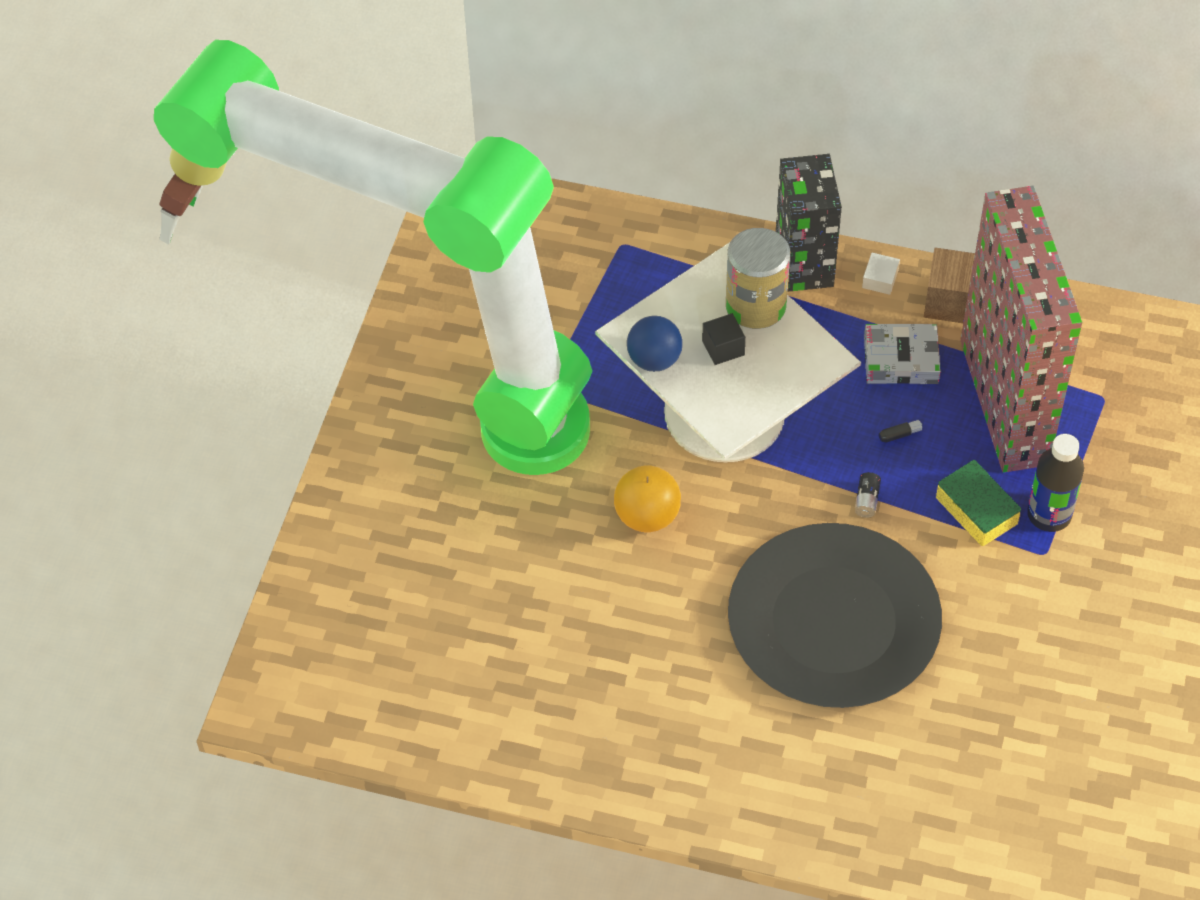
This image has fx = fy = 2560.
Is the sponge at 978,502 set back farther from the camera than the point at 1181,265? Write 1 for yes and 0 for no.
0
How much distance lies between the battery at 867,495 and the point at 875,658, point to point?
0.21m
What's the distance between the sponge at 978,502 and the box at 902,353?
0.24m
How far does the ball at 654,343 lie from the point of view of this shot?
3.01m
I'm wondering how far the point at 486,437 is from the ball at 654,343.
0.27m
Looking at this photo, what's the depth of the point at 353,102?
4.40m
